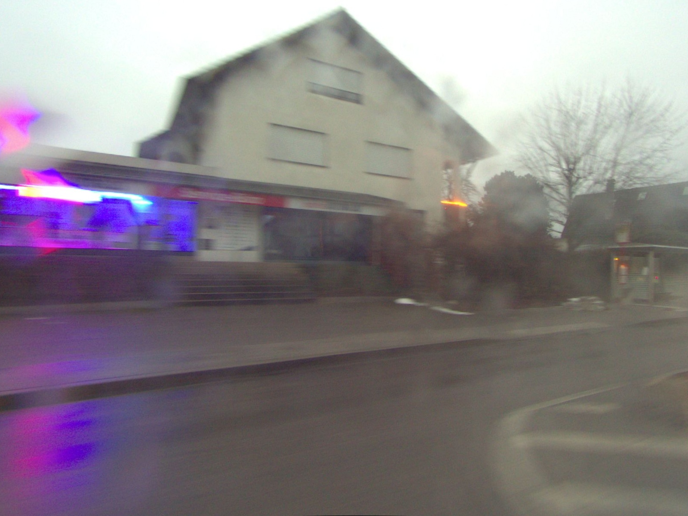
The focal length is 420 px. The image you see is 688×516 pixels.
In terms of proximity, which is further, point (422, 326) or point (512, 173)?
point (512, 173)

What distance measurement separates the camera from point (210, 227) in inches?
598

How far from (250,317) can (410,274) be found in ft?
24.1

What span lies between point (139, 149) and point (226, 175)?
2848 mm

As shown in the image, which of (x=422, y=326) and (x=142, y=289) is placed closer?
(x=422, y=326)

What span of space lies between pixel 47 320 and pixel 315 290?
737cm

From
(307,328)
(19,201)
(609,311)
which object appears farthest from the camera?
(609,311)

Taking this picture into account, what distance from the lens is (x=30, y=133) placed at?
1263 centimetres

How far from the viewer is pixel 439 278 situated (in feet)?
47.2

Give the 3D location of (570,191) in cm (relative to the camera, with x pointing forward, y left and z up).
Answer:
(2104, -1147, 321)

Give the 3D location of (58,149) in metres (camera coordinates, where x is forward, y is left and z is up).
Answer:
(13.03, 8.55, 3.12)

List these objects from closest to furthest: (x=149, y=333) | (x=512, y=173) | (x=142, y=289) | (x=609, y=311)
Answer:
(x=149, y=333) < (x=142, y=289) < (x=609, y=311) < (x=512, y=173)

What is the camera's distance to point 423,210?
19678mm

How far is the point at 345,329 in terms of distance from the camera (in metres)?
9.47

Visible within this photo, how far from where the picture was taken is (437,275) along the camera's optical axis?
47.4ft

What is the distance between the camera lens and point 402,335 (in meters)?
8.89

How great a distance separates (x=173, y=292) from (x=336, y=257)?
22.8ft

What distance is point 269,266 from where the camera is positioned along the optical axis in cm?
1493

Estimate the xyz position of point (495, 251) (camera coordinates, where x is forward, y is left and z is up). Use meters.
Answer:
(15.57, -5.62, 0.23)

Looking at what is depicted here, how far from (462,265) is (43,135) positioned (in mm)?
14208

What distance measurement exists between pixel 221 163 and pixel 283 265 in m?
4.18

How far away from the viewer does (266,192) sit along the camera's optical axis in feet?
48.5

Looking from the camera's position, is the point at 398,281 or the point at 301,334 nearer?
the point at 301,334
